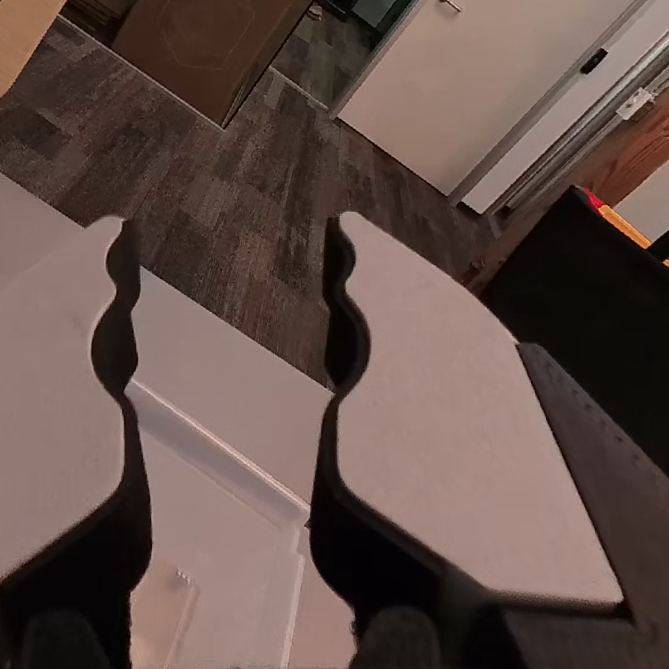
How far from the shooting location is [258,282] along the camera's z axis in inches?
86.21

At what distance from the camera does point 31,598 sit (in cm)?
6.5

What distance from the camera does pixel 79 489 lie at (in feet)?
0.236

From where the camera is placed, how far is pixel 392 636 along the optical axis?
0.209 ft

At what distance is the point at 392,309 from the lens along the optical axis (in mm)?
103

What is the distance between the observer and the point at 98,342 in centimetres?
9.2

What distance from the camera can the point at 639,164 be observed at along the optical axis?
109.87 inches

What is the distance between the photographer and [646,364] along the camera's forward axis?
0.925 metres

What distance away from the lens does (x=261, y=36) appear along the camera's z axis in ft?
8.460
